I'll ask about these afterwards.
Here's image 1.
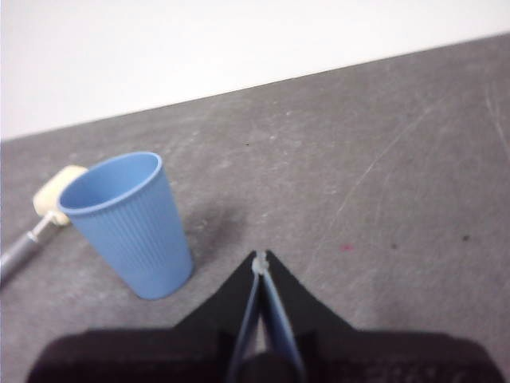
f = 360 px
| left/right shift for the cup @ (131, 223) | Left: 3.7 inches |
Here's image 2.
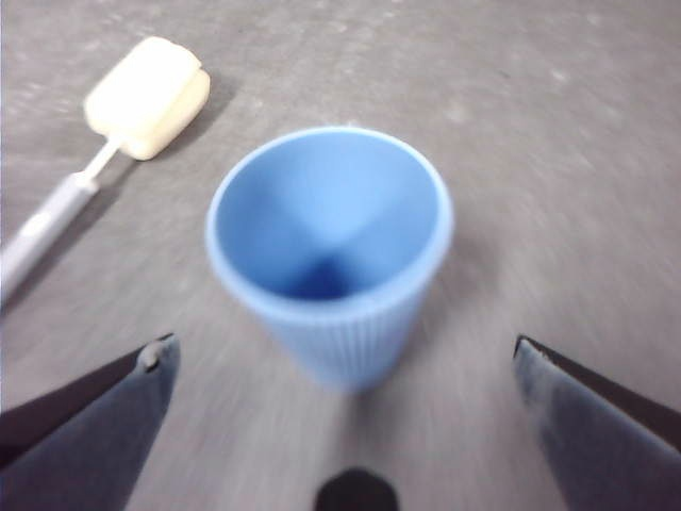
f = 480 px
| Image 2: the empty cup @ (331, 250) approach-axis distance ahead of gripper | 3.5 inches |
